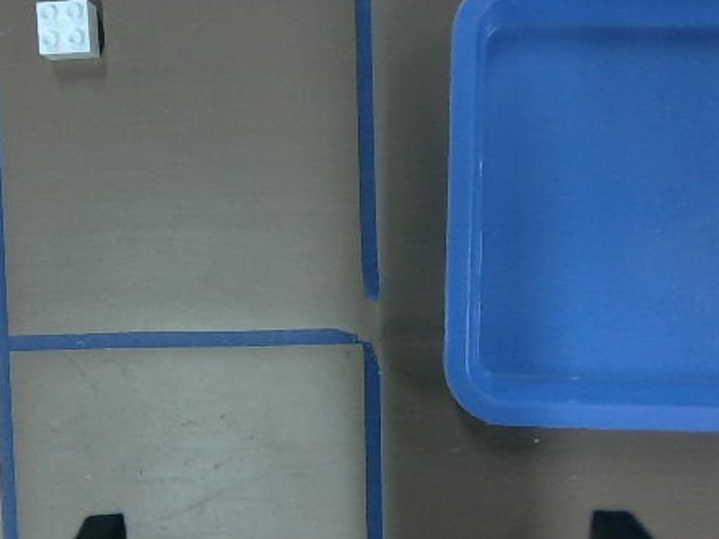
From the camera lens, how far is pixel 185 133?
0.473m

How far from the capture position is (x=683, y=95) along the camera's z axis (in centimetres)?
47.2

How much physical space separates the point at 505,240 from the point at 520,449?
13.3 cm

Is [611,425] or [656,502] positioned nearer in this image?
[611,425]

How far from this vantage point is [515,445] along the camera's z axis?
49.1 centimetres

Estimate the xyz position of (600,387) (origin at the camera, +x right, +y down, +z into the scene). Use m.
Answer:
(0.147, 0.072, 0.478)

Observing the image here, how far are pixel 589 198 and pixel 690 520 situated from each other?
21.3 centimetres

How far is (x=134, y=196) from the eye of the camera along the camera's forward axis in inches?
18.73

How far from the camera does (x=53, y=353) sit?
0.483 metres

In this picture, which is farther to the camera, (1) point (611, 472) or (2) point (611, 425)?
(1) point (611, 472)

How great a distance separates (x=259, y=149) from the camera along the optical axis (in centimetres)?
47.4

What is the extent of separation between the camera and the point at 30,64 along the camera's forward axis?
0.468 m

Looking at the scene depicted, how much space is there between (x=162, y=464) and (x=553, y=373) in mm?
257

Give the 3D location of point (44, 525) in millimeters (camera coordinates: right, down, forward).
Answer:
(-208, 169, 492)

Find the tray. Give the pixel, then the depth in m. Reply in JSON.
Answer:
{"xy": [643, 198], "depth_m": 0.477}

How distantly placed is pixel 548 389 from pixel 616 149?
15.3 cm

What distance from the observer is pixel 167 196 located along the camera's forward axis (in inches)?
18.74

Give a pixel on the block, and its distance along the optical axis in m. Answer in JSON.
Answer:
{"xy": [67, 28], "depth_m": 0.450}
